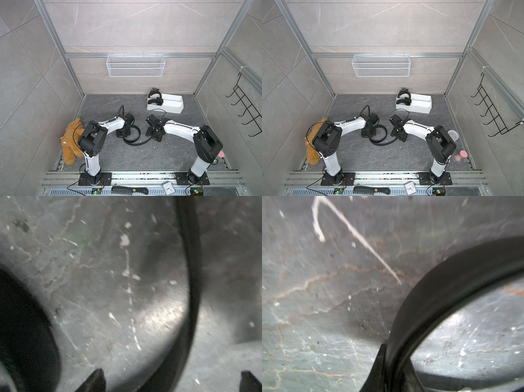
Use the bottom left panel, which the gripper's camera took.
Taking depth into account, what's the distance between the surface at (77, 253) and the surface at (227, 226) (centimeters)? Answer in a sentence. In the real scene, the surface at (77, 253) and the surface at (227, 226) are separated by 8.3 cm, point to point.
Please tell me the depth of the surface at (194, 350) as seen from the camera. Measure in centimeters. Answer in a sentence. Seen from the camera, the surface at (194, 350) lies at a depth of 11.8 cm.
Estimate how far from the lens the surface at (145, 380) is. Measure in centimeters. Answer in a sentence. The z-distance from the camera to the surface at (145, 380) is 14.5 cm.
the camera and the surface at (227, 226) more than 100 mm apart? no
